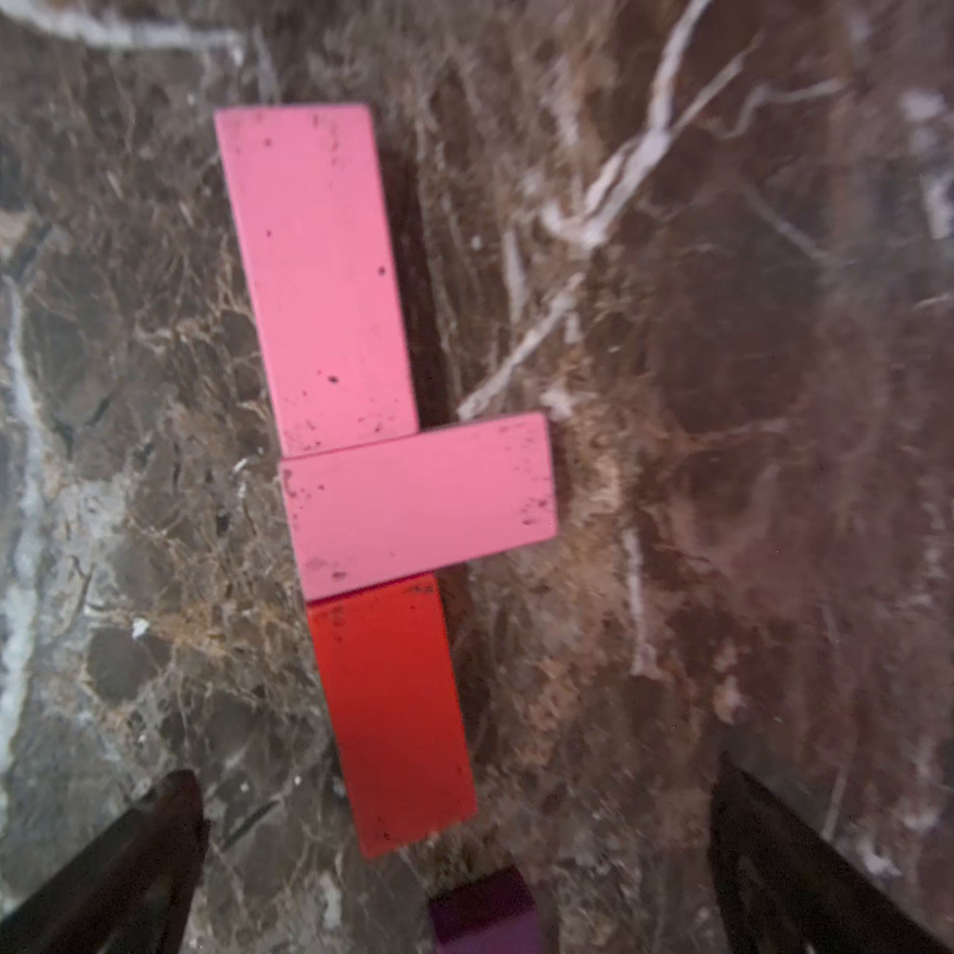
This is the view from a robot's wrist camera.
The true length of the red block at (393, 709), not its pixel size, is 6.1 cm.
The range from the camera to the dark purple block at (486, 917) is 14.5 cm.
To fit around the red block at (393, 709), the fingers should spread 3.0 cm.
The long pink block at (317, 281) appears at a camera distance of 10.7 cm.
